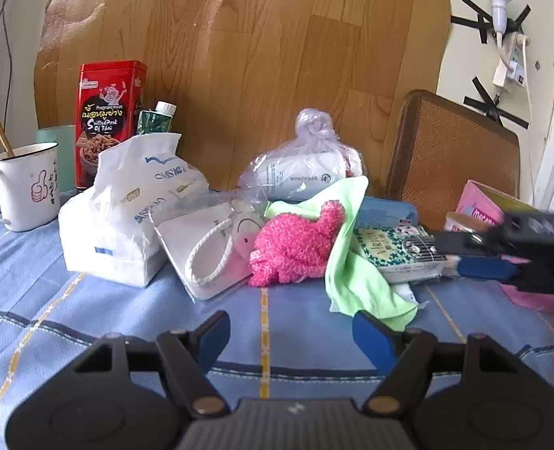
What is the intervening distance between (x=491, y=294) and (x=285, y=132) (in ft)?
1.303

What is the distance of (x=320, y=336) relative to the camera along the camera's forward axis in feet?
0.605

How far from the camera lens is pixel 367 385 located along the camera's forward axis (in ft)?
0.484

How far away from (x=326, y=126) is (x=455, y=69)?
324 mm

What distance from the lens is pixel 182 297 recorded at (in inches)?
7.79

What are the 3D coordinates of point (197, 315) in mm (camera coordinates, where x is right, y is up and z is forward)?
(-54, -59, 185)

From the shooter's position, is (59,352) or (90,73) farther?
(90,73)

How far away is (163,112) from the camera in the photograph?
364 millimetres

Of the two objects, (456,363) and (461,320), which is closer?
(456,363)

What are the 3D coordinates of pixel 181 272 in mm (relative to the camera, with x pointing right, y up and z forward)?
(-66, -32, 196)

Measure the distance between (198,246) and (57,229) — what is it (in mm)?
189

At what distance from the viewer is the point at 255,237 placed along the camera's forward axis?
0.818ft

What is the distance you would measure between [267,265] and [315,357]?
0.256 ft

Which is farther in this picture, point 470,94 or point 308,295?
point 470,94

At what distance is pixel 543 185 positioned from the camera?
54.1 cm

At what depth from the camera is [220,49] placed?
0.422m

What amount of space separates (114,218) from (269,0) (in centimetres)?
43.0

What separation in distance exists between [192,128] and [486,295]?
49.0 cm

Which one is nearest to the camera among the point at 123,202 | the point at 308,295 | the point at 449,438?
the point at 449,438

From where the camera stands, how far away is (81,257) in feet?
0.642

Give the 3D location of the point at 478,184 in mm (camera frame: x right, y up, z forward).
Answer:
(380, 84, 467)

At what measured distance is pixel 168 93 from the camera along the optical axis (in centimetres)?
44.5

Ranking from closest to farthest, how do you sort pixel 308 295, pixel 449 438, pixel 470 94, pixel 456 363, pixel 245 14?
pixel 449 438, pixel 456 363, pixel 308 295, pixel 245 14, pixel 470 94
